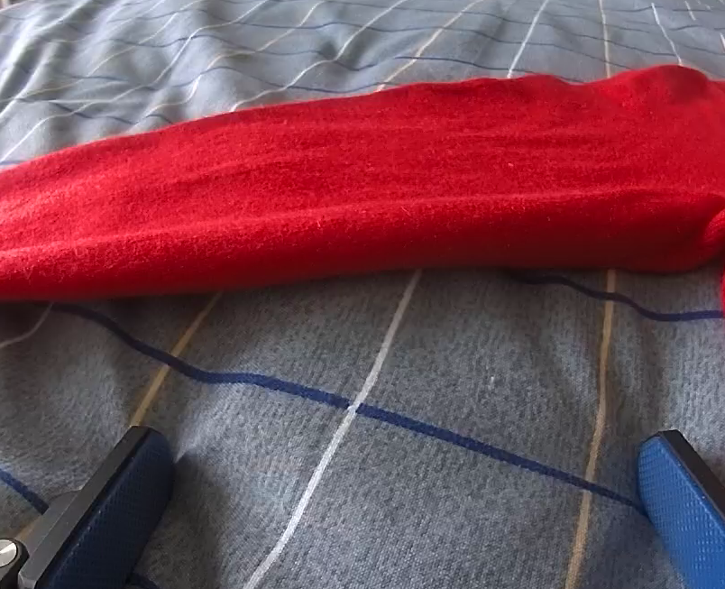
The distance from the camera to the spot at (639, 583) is 0.070 meters.
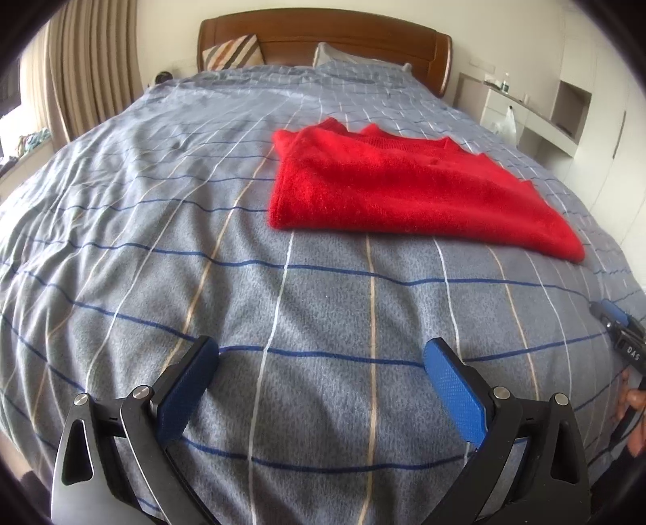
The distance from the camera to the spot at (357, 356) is 0.104 meters.
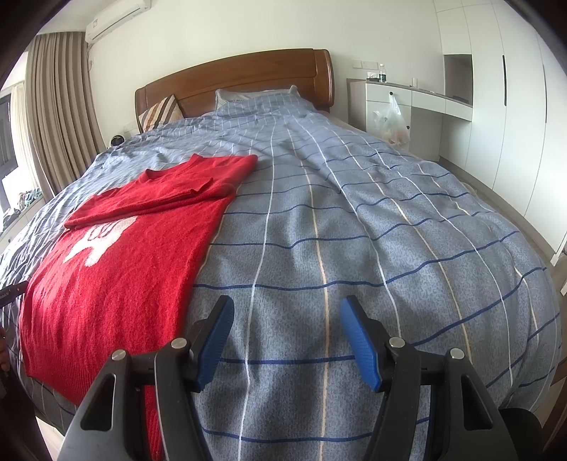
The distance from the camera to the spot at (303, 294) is 0.143 meters.
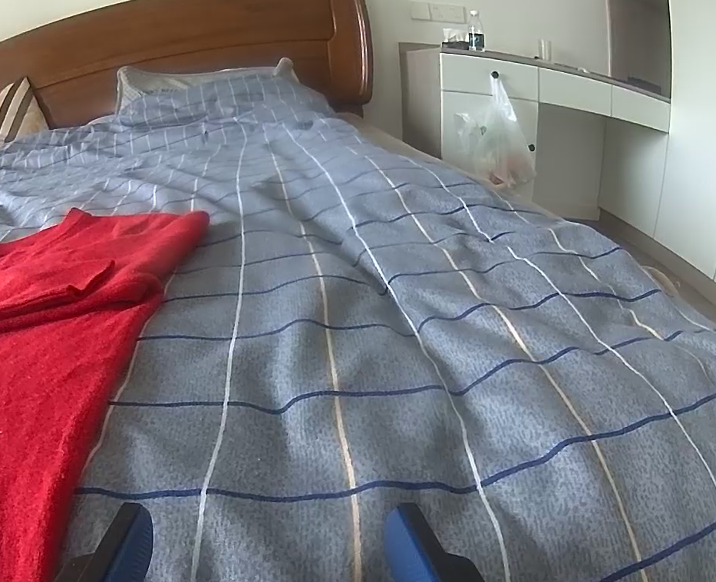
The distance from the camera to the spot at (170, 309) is 0.251 meters.
